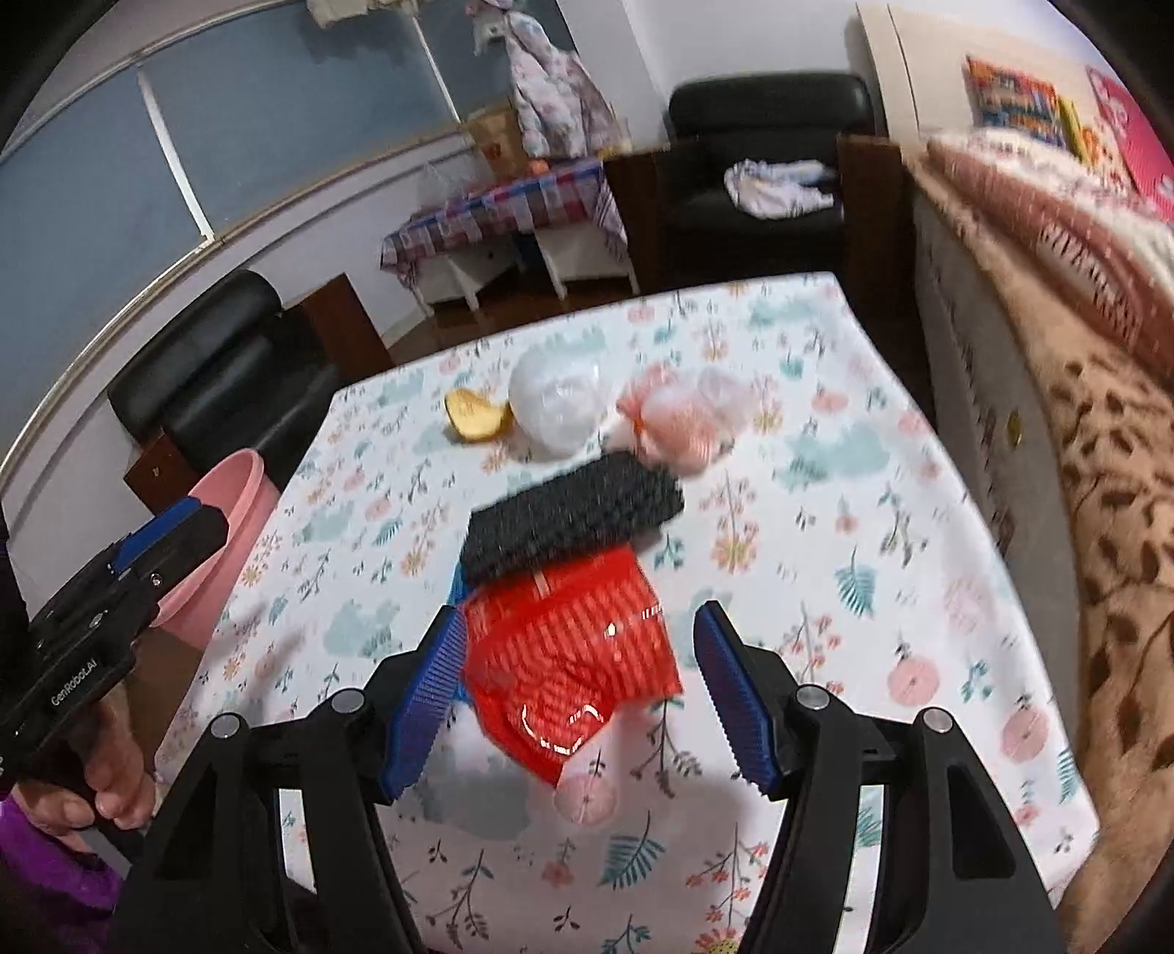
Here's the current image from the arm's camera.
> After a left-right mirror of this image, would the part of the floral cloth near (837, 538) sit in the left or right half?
left
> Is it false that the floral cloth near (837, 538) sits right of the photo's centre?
no
